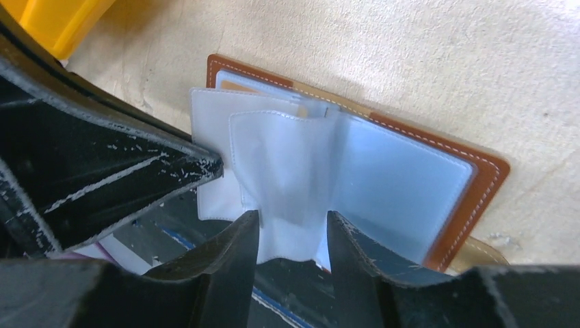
How far is the wallet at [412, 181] from the end of the gripper fingers? -> 6 cm
